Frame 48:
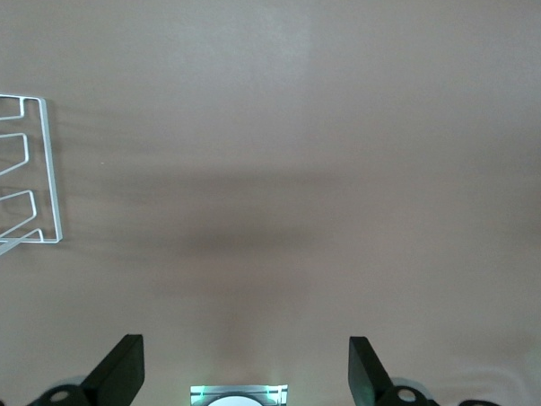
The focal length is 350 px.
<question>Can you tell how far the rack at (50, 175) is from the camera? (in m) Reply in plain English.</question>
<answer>The rack at (50, 175) has a depth from the camera of 0.539 metres.</answer>
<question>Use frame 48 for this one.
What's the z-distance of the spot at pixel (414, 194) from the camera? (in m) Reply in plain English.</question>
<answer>The depth of the spot at pixel (414, 194) is 0.594 metres.</answer>
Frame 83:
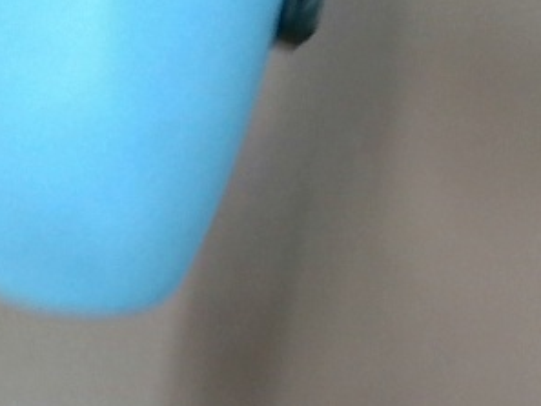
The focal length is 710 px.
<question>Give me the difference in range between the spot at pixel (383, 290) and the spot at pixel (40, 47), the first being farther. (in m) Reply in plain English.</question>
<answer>Measured from the camera, the spot at pixel (383, 290) sits behind the spot at pixel (40, 47) by 0.411 metres.</answer>
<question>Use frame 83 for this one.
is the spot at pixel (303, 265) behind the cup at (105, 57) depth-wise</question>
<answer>yes</answer>
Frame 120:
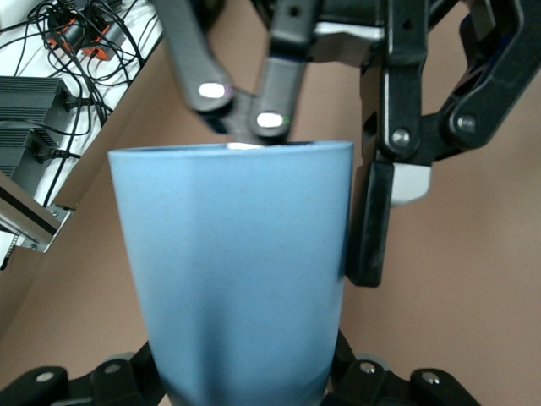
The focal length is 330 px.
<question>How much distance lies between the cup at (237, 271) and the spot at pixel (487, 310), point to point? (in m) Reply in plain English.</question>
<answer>The 3D distance between the cup at (237, 271) and the spot at pixel (487, 310) comes to 0.530 metres.</answer>
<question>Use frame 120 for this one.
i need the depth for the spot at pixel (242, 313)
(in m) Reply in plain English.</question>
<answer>Seen from the camera, the spot at pixel (242, 313) lies at a depth of 0.090 metres.</answer>
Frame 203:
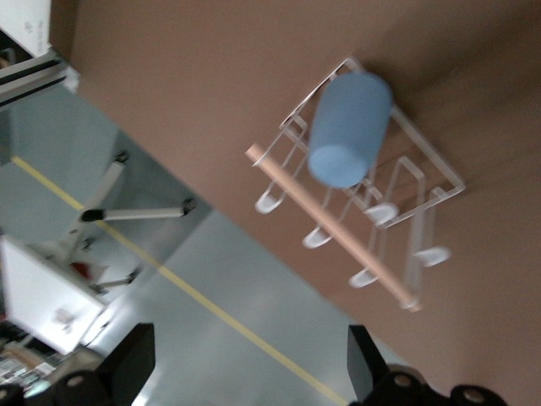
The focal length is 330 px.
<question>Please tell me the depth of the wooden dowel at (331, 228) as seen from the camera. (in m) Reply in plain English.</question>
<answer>The wooden dowel at (331, 228) lies at roughly 0.327 metres from the camera.</answer>
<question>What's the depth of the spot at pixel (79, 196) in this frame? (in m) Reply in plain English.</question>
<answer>The spot at pixel (79, 196) sits 2.196 metres from the camera.</answer>
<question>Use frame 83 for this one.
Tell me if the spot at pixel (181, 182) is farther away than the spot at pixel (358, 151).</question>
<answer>no</answer>
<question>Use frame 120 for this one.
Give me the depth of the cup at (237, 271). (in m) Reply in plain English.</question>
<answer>The z-distance from the camera to the cup at (237, 271) is 0.085 metres.</answer>
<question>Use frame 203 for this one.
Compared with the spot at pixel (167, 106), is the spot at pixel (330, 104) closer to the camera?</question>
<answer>yes</answer>
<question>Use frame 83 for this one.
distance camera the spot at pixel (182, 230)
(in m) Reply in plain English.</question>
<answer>The spot at pixel (182, 230) has a depth from the camera of 0.224 metres.</answer>
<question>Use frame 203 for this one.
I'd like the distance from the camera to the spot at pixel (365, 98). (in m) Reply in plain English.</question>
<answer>From where the picture was taken, the spot at pixel (365, 98) is about 0.318 metres away.</answer>
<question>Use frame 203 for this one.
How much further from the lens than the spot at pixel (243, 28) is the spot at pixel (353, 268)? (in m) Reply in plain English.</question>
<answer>The spot at pixel (353, 268) is farther from the camera than the spot at pixel (243, 28) by 0.211 metres.</answer>
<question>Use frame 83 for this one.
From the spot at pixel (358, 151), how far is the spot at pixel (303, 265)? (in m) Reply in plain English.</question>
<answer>The spot at pixel (303, 265) lies at a distance from the spot at pixel (358, 151) of about 0.125 metres.</answer>
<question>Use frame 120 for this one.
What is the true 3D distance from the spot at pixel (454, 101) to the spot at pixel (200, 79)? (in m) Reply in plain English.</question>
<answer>The vector from the spot at pixel (454, 101) to the spot at pixel (200, 79) has a length of 0.081 metres.</answer>
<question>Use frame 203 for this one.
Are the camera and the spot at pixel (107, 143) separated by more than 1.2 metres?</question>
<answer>yes</answer>
